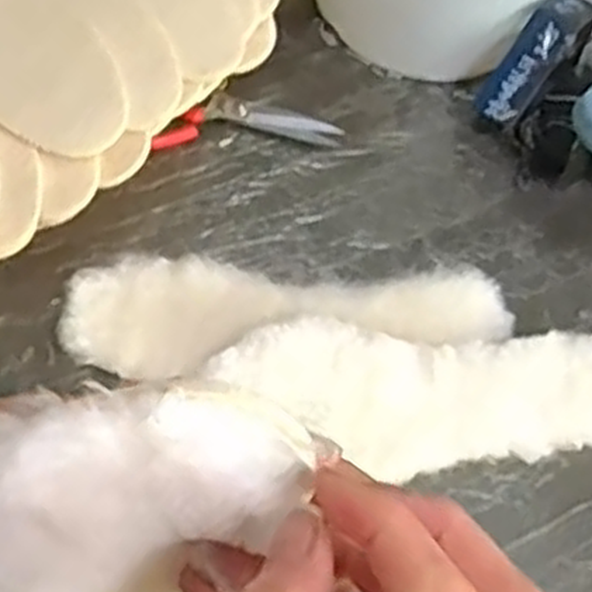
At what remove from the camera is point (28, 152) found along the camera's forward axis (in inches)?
22.15

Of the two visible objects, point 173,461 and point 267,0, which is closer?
point 173,461

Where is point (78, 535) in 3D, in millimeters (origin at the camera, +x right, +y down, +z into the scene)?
(-67, 73, 279)

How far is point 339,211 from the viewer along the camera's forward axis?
64.5cm

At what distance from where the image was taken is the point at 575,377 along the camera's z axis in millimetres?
586

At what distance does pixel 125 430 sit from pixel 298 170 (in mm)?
430

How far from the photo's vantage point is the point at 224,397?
24.6 centimetres

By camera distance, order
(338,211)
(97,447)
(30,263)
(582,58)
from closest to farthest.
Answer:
(97,447), (30,263), (338,211), (582,58)

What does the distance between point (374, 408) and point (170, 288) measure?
0.466 feet

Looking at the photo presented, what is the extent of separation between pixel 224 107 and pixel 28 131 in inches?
6.05

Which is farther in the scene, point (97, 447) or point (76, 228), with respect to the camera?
point (76, 228)

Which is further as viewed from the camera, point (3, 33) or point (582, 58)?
point (582, 58)

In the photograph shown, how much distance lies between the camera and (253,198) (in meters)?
0.638

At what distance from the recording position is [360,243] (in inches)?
24.95

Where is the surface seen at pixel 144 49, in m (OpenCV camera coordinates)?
(-0.100, -0.162, 0.593)

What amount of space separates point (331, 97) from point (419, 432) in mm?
266

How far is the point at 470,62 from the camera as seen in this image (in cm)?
69.1

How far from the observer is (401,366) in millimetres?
557

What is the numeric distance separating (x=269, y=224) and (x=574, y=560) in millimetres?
275

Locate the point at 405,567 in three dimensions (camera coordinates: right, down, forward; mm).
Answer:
(25, 64, 227)

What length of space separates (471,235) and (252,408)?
42.7 centimetres

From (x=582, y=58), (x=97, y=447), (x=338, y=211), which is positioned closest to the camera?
(x=97, y=447)

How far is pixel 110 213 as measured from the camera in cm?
60.9
